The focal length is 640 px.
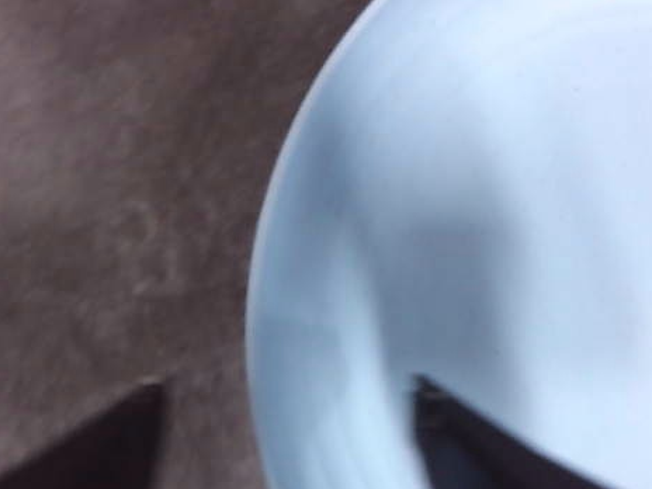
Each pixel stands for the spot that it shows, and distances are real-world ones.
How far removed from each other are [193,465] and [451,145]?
0.325ft

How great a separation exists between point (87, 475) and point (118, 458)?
0.011 metres

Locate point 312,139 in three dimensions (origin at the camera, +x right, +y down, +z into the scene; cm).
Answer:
(-0.3, -2.2, 13.5)

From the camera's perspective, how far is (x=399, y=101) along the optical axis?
150 millimetres

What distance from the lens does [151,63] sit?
0.512 ft

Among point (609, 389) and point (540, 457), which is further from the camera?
point (609, 389)

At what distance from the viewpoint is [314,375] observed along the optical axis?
0.150m

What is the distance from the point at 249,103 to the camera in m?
0.158

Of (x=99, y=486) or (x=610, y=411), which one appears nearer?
(x=99, y=486)

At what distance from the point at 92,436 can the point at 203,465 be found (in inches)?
2.18

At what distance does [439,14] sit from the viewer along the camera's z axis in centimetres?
14.6

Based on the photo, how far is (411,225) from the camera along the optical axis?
15.5 centimetres

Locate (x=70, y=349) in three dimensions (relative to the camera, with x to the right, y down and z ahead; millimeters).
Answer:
(-61, 25, 149)

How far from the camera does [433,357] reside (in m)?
0.155

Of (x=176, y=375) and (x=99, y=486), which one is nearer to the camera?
(x=99, y=486)

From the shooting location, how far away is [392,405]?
152 mm

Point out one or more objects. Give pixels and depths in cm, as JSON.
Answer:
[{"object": "plate", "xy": [502, 212], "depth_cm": 15.8}]

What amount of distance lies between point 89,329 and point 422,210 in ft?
0.280
